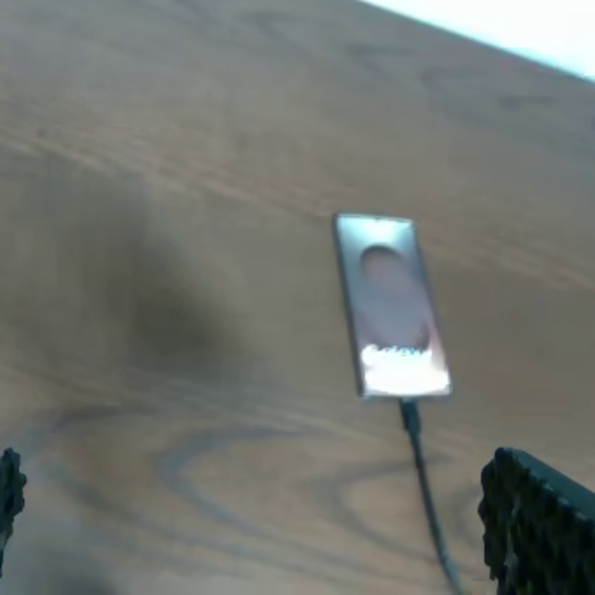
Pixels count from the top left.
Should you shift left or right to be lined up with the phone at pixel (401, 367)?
right
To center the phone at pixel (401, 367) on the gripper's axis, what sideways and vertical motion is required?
11.5 cm right, then 18.3 cm down.
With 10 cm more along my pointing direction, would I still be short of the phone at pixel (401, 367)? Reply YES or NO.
YES.
